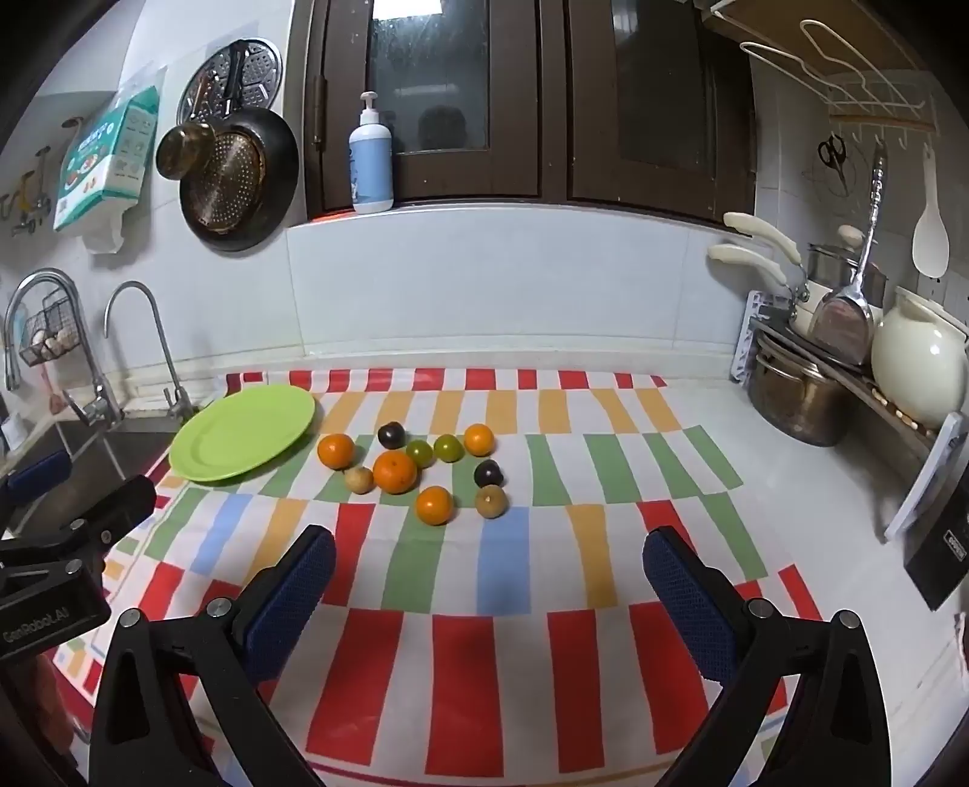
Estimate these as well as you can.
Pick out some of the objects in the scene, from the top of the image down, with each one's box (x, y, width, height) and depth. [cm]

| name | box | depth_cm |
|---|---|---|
| black frying pan | [180, 41, 120, 211] | 35.8 |
| stainless steel pot | [749, 333, 104, 113] | 39.6 |
| green plate | [170, 385, 146, 97] | 41.5 |
| dark purple fruit | [377, 421, 29, 29] | 39.2 |
| orange fruit | [464, 423, 31, 34] | 38.1 |
| orange fruit | [317, 433, 39, 37] | 35.4 |
| green fruit | [434, 434, 30, 29] | 37.6 |
| green fruit | [405, 440, 29, 29] | 36.6 |
| orange fruit | [372, 450, 46, 45] | 32.8 |
| dark purple fruit | [474, 459, 30, 29] | 34.0 |
| orange fruit | [414, 486, 39, 40] | 29.9 |

